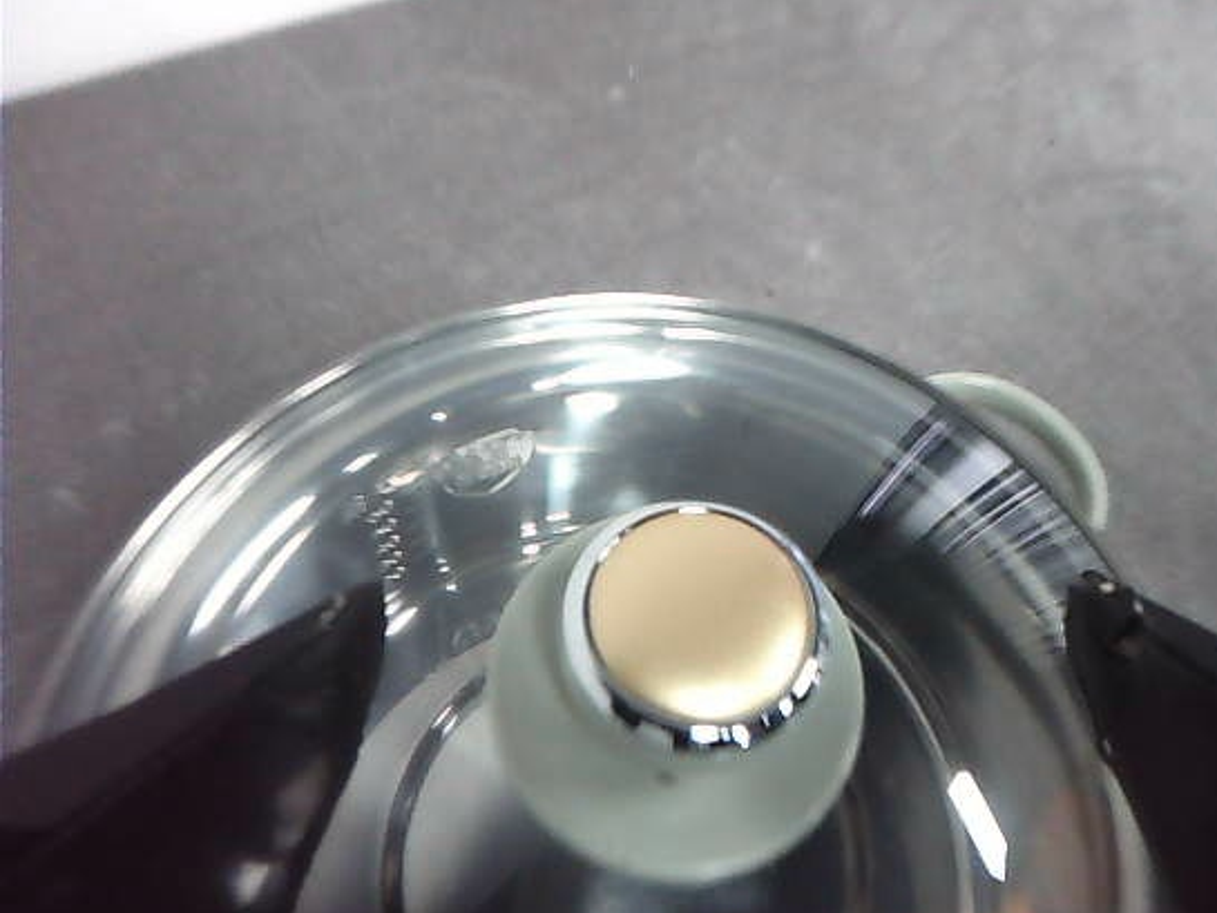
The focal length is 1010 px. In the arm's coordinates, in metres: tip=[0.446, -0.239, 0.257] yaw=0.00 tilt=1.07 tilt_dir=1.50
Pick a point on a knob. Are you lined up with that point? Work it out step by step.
Knob: at (682, 704)
Spot straight below the gripper: (691, 759)
Error right in the picture ≈ -0.003 m
Error up in the picture ≈ 0.008 m
Picture right, in the arm's axes = (cos(yaw), sin(yaw)) = (cos(0.00), sin(0.00)) = (1.000, 0.000)
Picture up, in the arm's axes = (-sin(yaw), cos(yaw)) = (0.000, 1.000)
Move = error right × picture right + error up × picture up = -0.003 × (1.000, 0.000) + 0.008 × (0.000, 1.000) = (-0.003, 0.008) m
Goal = tip + move = (0.446, -0.239) + (-0.003, 0.008) = (0.443, -0.231) m
Length of the move = √((-0.003)² + 0.008²) = 0.009 m
Lined up (within 0.02 m)? 0.009 < 0.02, so yes
